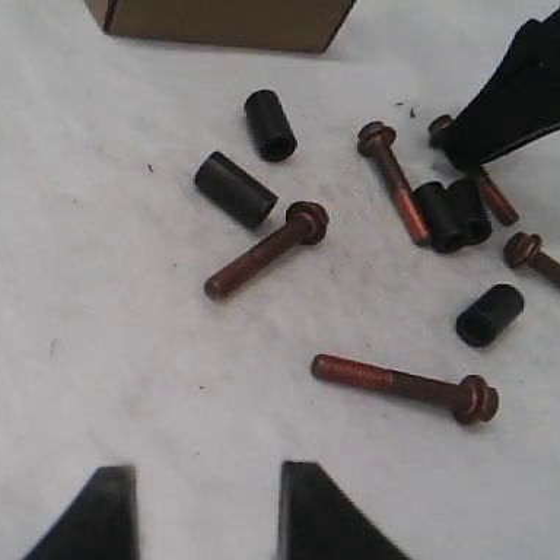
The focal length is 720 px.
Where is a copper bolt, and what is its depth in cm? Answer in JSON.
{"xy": [496, 200], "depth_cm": 38.8}
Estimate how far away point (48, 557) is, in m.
0.087
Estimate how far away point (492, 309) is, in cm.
31.3
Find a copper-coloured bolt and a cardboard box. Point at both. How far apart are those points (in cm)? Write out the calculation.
Copper-coloured bolt: pixel (470, 400), depth ~ 27.9 cm
Cardboard box: pixel (282, 25), depth ~ 39.7 cm
Difference in the image plane ~ 20.1 cm
Depth difference = 39.7 - 27.9 = 11.8 cm
Straight-line distance = sqrt(difference in the image plane**2 + depth difference**2) = sqrt(20.1**2 + 11.8**2) = 23.3 cm
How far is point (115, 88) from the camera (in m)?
0.332
